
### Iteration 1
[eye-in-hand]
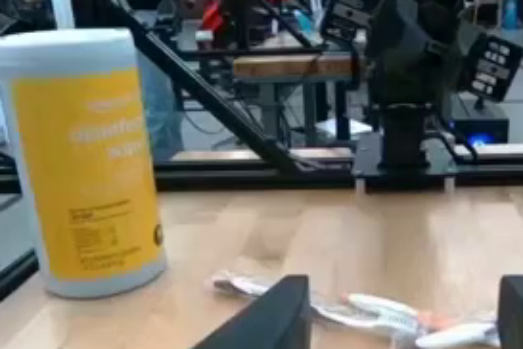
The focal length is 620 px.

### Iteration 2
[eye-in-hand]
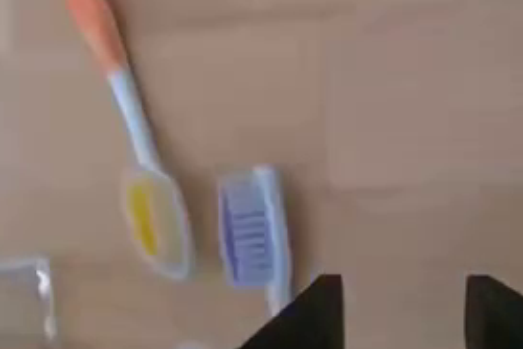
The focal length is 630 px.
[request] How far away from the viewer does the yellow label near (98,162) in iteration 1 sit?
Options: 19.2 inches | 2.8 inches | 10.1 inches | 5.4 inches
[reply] 19.2 inches
